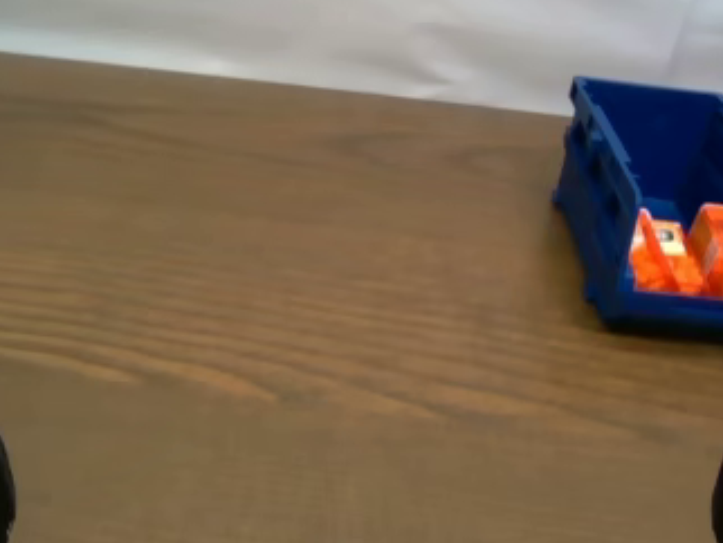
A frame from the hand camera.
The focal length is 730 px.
Along the tool axis, the blue plastic three-compartment tray at (670, 151) sits beyond the tool tip by 38.2 centimeters.
The side of the gripper that the blue plastic three-compartment tray at (670, 151) is on is the right.
